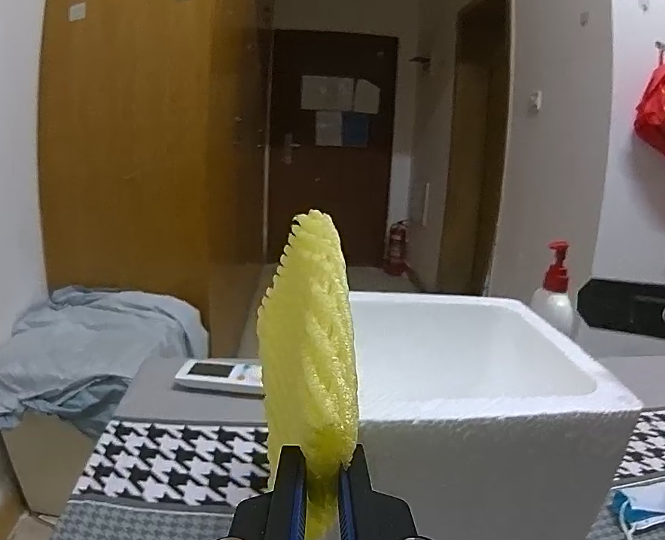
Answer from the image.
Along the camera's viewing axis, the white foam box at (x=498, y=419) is 18.5 cm out.
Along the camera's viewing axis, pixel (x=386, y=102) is 378.6 cm out.
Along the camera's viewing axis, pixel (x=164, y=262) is 142.0 cm out.
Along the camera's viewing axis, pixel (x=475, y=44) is 258.6 cm out.
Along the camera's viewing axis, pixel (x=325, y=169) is 390.8 cm out.
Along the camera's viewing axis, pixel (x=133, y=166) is 133.2 cm out.
